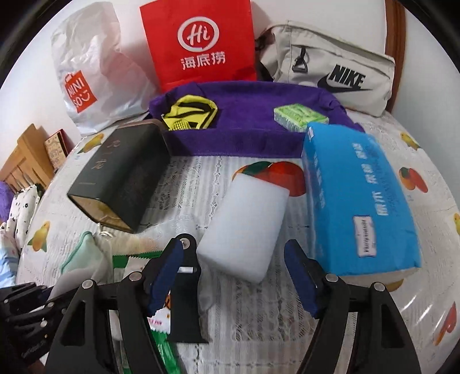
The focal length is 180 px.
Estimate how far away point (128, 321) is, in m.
0.044
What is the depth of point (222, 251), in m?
0.116
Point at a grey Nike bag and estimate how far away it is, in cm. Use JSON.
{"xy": [299, 53], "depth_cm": 26.1}
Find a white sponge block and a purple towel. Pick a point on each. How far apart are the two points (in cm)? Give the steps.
White sponge block: pixel (238, 242), depth ~ 12.0 cm
Purple towel: pixel (230, 131), depth ~ 19.4 cm
Gap in the image plane ~ 10.5 cm
Depth gap = 19.4 - 12.0 = 7.4 cm
Total distance = sqrt(gap in the image plane**2 + depth gap**2) = sqrt(10.5**2 + 7.4**2) = 12.8 cm
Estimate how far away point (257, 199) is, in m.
0.140
